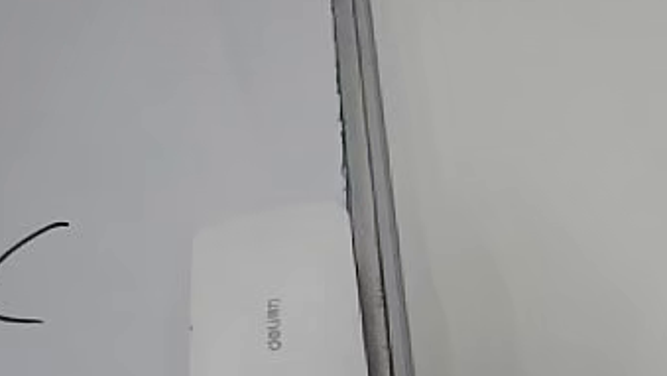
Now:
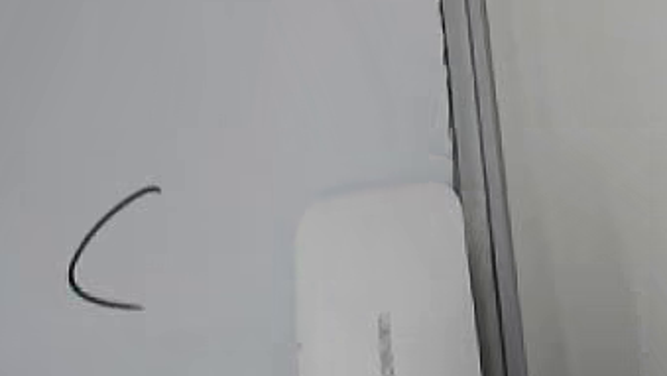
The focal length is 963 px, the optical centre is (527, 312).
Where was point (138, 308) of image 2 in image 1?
[39, 321]
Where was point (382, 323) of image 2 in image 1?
[271, 305]
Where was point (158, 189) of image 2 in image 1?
[66, 224]
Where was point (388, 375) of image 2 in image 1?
[275, 347]
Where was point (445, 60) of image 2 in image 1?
[340, 117]
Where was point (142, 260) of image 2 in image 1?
[46, 282]
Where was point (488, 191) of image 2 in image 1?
[378, 216]
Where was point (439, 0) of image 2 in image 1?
[337, 70]
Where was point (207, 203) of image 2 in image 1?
[113, 234]
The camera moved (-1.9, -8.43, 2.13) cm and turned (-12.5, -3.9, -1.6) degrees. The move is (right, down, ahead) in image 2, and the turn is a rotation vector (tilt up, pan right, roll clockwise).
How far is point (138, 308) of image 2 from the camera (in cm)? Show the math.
Match in image 1: (39, 321)
Lens distortion: small
Without the rotation = (39, 321) rotated by (12.5, 3.9, 1.6) degrees = (112, 98)
Disparity in y = 98 - 308 = -210 px
Pixels from centre = 98 - 312 = -214 px
Depth = (focal length × move down - pixels from centre × move ahead) / disparity = (963 × (-8.43) - (-214) × 2.13) / (-210) = (-8118.09 - (-455.82)) / (-210) = -7662.27 / (-210) = 36.5 cm
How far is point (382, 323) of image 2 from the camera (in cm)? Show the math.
Match in image 1: (271, 305)
Lens distortion: small
Without the rotation = (271, 305) rotated by (12.5, 3.9, 1.6) degrees = (338, 87)
Disparity in y = 87 - 323 = -236 px
Pixels from centre = 87 - 312 = -225 px
Depth = (focal length × move down - pixels from centre × move ahead) / disparity = (963 × (-8.43) - (-225) × 2.13) / (-236) = (-8118.09 - (-479.25)) / (-236) = -7638.84 / (-236) = 32.4 cm
